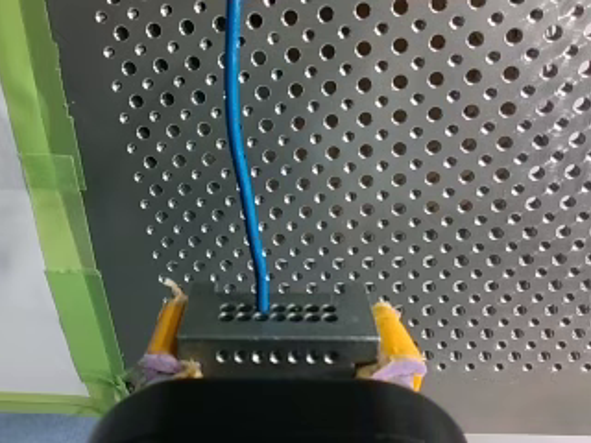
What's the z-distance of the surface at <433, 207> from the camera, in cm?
36.4 cm
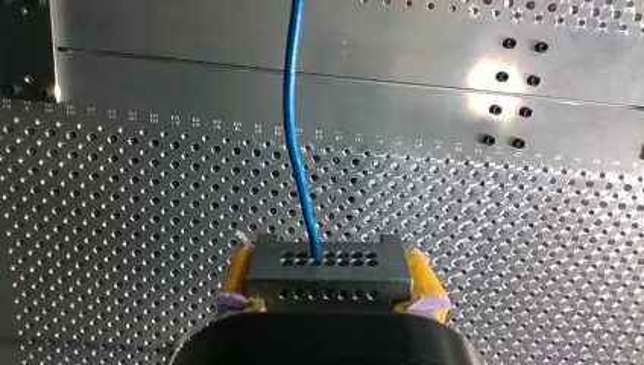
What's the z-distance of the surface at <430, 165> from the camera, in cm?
45.9 cm
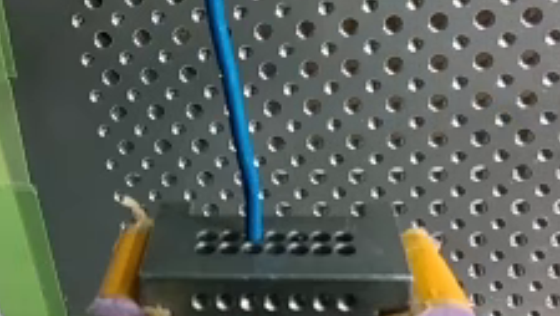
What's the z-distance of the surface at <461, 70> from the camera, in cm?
35.2 cm
